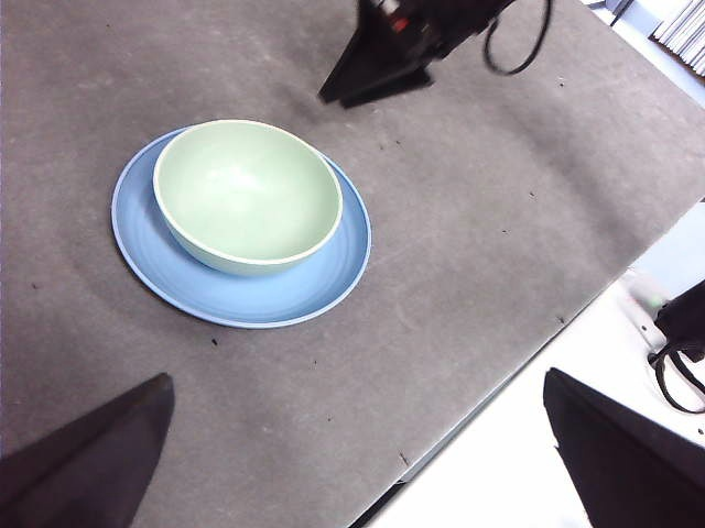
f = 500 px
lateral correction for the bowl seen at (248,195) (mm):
99 to the left
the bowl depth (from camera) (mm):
435
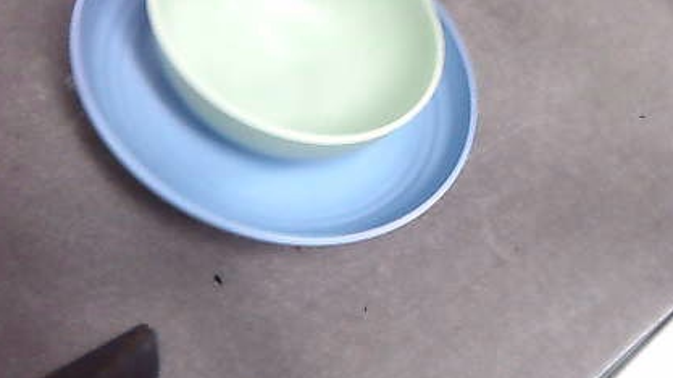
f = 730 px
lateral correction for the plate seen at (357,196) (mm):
41 to the left
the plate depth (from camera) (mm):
396
